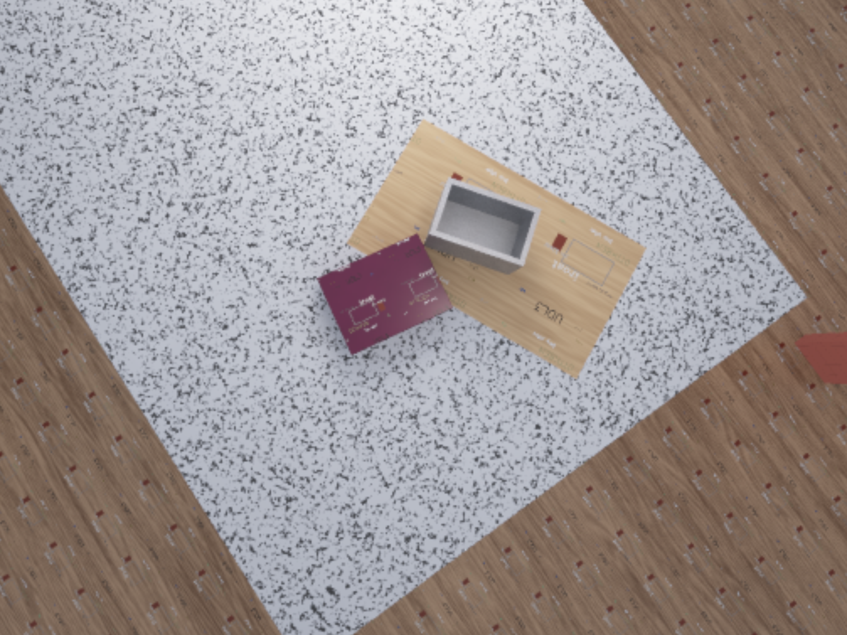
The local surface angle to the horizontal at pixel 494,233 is 0°.
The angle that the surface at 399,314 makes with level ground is 0°.
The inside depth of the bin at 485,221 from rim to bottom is 7.9 centimetres.
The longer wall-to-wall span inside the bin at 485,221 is 13.3 centimetres.
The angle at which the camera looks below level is 83°.
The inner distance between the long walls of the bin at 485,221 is 7.7 centimetres.
